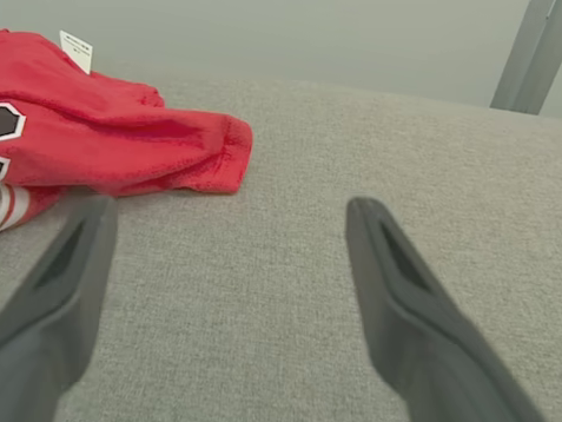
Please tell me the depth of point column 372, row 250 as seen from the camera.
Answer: 9.3 centimetres
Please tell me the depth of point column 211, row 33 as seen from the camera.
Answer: 80.2 centimetres
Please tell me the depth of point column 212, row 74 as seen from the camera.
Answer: 50.5 centimetres
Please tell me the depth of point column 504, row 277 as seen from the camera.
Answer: 32.1 centimetres
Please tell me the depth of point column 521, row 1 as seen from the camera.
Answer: 78.8 centimetres
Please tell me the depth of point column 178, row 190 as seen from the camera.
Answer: 33.3 centimetres
